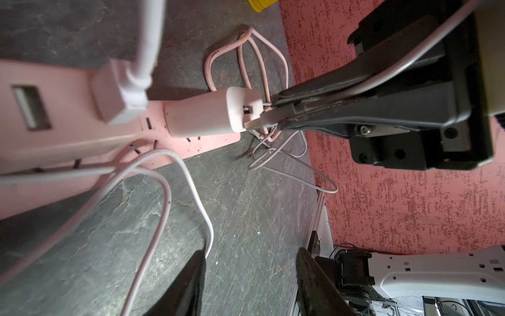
Operator: To center the gripper on the charger, go left or right?
Robot: Left, I think.
Operator: Tell me whether the white plug is above or below the gripper axis in the wrist view, and how far. (in inches)
Robot: Around 2.1 in up, I think.
Operator: What's the left-right separation from the fingertips to the pink strip, in inches?
Robot: About 1.9 in to the left, I think.
Operator: After a 4 in push forward along its pointing axis, is the end effector still shy of the charger? Reply YES or NO.
Robot: NO.
